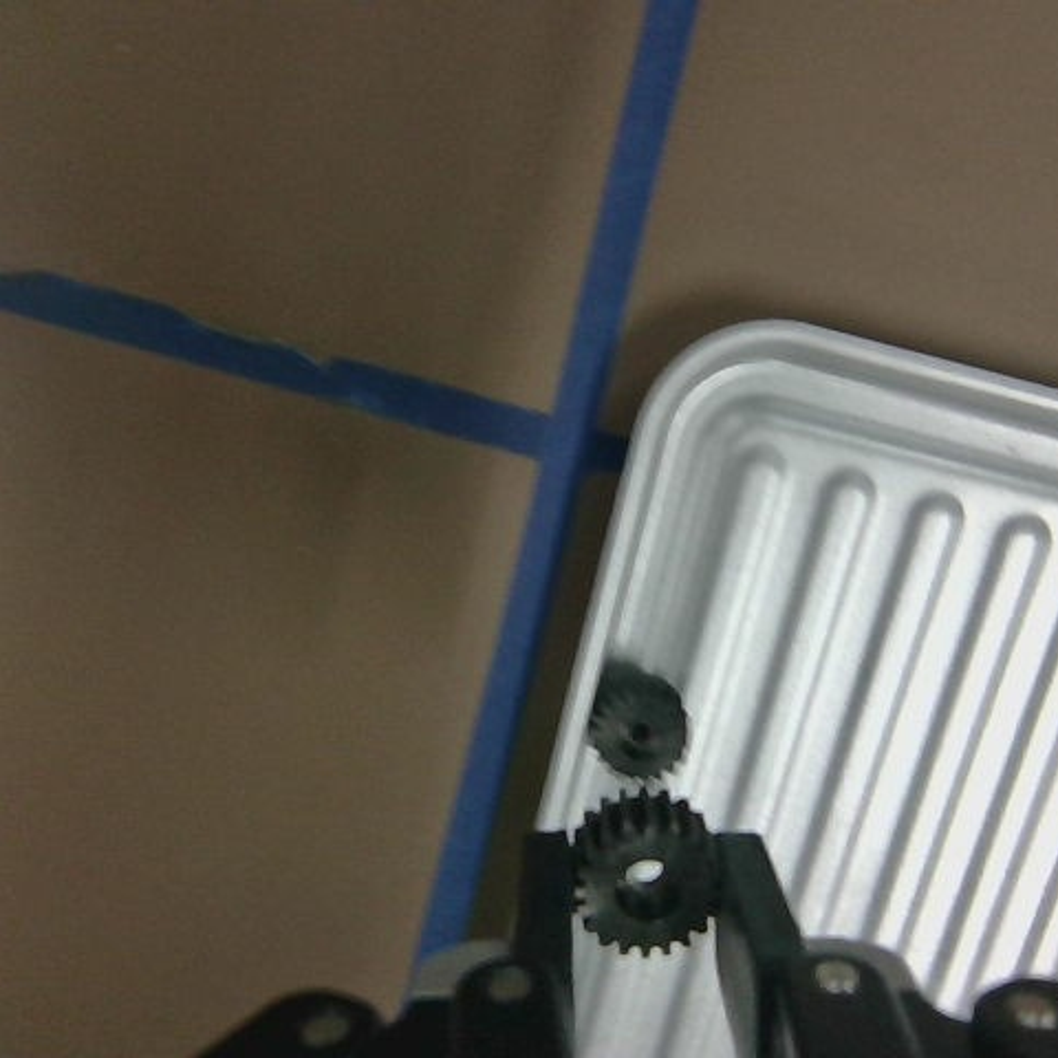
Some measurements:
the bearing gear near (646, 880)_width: 2 centimetres
